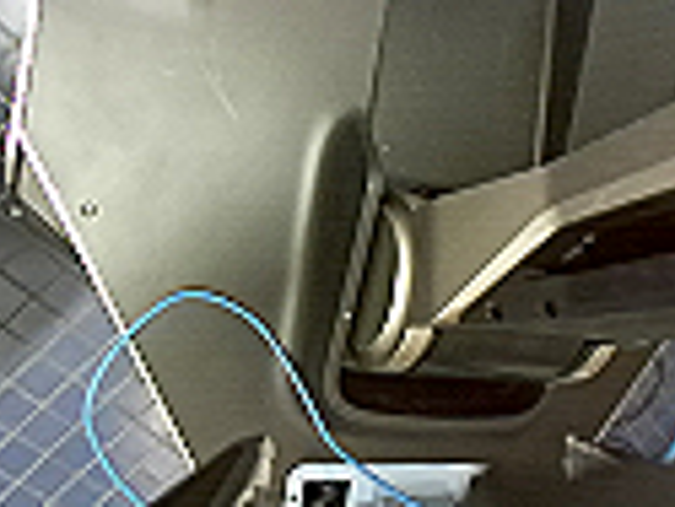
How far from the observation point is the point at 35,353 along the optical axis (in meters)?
0.601

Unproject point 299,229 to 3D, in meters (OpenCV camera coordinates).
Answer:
(-0.027, -0.017, 0.351)

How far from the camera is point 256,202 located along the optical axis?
0.343 metres

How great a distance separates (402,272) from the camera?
297mm

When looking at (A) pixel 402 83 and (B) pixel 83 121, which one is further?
(A) pixel 402 83

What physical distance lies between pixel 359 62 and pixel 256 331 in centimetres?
21.3

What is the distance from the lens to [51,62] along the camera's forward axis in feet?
0.982

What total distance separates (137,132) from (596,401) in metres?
0.467

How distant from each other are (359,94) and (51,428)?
58.8cm

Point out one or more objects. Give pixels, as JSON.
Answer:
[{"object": "blue cable", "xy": [197, 293]}]

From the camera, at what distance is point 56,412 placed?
623 millimetres

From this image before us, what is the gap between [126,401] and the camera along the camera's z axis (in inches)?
25.61

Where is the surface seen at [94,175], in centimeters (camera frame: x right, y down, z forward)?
(-15.6, -5.0, 31.1)

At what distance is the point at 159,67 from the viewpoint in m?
0.321

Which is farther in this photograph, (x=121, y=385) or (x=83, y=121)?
(x=121, y=385)

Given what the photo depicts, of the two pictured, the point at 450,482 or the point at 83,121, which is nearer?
the point at 83,121

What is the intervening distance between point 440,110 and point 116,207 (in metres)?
0.273

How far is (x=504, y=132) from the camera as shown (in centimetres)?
44.2
